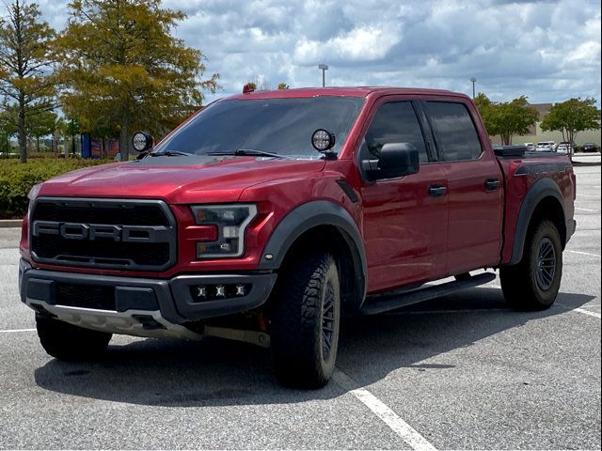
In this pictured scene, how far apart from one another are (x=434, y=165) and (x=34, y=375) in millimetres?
3216

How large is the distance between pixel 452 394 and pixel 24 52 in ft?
139

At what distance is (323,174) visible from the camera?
597 centimetres

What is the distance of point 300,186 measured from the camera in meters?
5.71

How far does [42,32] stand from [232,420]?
4240 centimetres

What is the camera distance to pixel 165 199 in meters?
5.29

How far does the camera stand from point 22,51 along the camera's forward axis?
44.8m

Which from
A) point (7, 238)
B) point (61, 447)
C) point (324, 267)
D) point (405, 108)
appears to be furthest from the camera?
point (7, 238)

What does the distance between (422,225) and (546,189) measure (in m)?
1.94

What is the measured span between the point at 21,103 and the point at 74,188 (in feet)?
139

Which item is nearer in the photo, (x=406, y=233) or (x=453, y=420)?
(x=453, y=420)

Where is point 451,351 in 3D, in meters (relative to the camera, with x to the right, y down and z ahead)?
(1.08, 0.91, 6.90)

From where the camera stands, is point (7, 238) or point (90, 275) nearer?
point (90, 275)

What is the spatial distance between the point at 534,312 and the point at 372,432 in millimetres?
4047

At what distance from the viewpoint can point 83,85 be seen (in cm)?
4109

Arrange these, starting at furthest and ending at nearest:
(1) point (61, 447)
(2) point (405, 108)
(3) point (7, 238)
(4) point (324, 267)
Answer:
(3) point (7, 238) > (2) point (405, 108) > (4) point (324, 267) > (1) point (61, 447)

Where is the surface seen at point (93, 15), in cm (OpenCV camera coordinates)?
(-929, -942, 4275)

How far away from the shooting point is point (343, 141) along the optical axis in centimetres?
645

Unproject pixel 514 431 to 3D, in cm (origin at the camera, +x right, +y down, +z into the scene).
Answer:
(110, 106, 489)

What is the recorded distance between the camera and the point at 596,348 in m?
6.50

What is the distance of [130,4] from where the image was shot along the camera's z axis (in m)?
42.4

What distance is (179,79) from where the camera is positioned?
140ft
